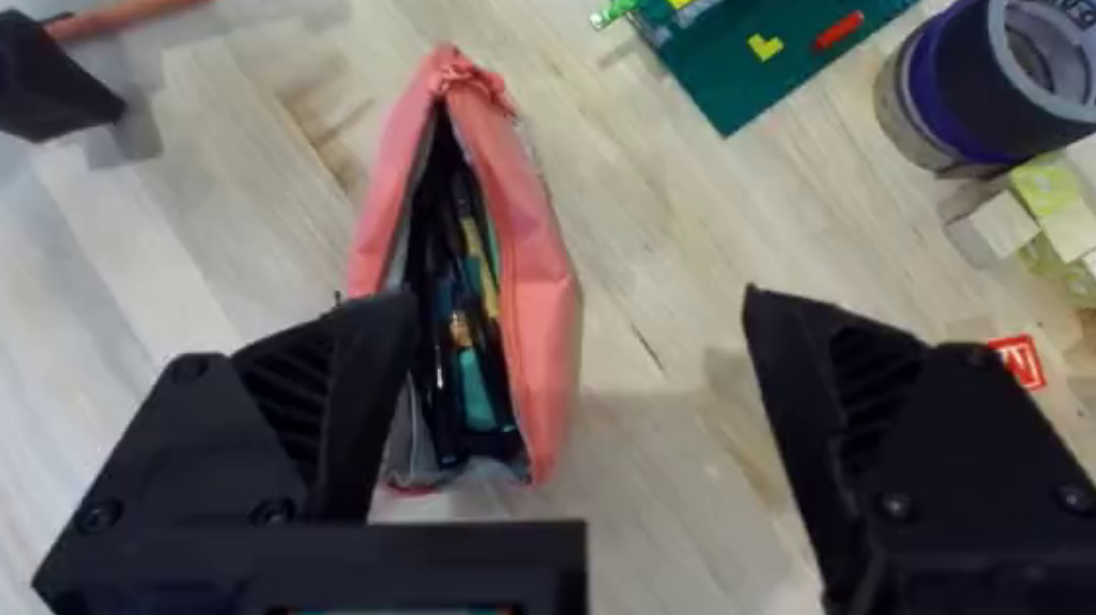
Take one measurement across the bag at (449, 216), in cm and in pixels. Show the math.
Physical size: about 20.0 cm
Edges: (422, 63), (497, 474)
Size in pixels = sqrt((497 - 422)^2 + (474 - 63)^2) = 418 px
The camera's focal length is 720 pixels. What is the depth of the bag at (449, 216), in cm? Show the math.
Depth = focal length * physical size / size in pixels = 720 * 20.0 / 418 = 34.4 cm
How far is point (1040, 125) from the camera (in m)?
0.34
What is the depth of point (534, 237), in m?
0.34
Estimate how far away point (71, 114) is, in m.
0.36
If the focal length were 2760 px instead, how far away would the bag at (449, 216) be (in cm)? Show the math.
Depth = focal length * physical size / size in pixels = 2760 * 20.0 / 418 = 132.1 cm
